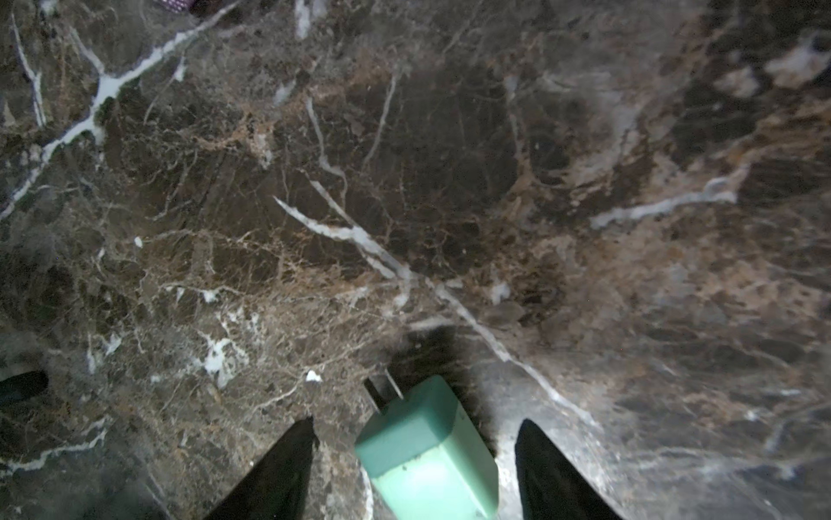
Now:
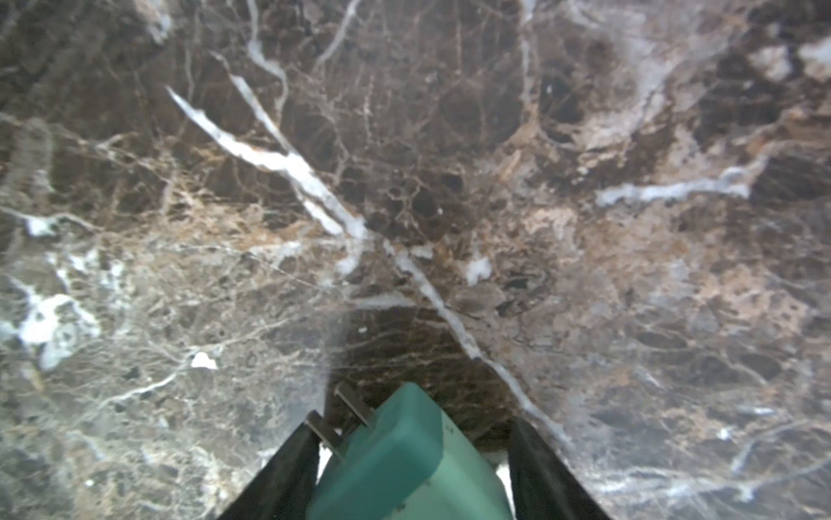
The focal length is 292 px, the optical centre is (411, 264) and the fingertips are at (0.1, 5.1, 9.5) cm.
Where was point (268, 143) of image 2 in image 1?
[338, 221]
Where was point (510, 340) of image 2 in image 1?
[534, 345]
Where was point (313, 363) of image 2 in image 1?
[386, 373]
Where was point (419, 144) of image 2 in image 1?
[442, 204]
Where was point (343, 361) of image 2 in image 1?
[406, 370]
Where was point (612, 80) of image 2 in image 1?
[589, 128]
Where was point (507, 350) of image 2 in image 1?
[532, 353]
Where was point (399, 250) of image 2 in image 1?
[437, 284]
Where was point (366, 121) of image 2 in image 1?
[402, 195]
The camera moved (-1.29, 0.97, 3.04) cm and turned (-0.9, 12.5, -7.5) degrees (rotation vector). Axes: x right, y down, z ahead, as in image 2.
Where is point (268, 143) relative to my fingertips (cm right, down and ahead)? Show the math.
Match in image 1: (338, 221)
Lens distortion: small
With the camera's turn undone = (338, 221) rotated by (0.9, -12.5, 7.5) degrees = (272, 198)
Shift in y = 198 - 143 = 55 px
Pixels from centre = 198 - 264 = -66 px
Depth = (focal length · move down - pixels from centre · move ahead) / shift = (292 · 0.97 - (-66) · 3.04) / 55 = (283.24 - (-200.64)) / 55 = 483.88 / 55 = 8.8 cm
Right of the camera ≈ -4.3 cm
Down from the camera ≈ -3.4 cm
From the fingertips = (right, down, depth) - fingertips = (-4.3, -3.4, 8.8) - (0.1, 5.1, 9.5) = (-4.4, -8.5, -0.7) cm
Between the fingers? no
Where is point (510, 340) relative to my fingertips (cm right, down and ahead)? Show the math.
Match in image 1: (534, 345)
Lens distortion: small
With the camera's turn undone = (534, 345) rotated by (0.9, -12.5, 7.5) degrees = (454, 346)
Shift in x = 454 - 510 = -56 px
Pixels from centre = 454 - 411 = 43 px
Depth = (focal length · move right - pixels from centre · move ahead) / shift = (292 · (-1.29) - 43 · 3.04) / (-56) = (-376.68 - 130.72) / (-56) = -507.4 / (-56) = 9.1 cm
Right of the camera ≈ 3.1 cm
Down from the camera ≈ 2.2 cm
From the fingertips = (right, down, depth) - fingertips = (3.1, 2.2, 9.1) - (0.1, 5.1, 9.5) = (3.0, -2.9, -0.4) cm
Between the fingers? no
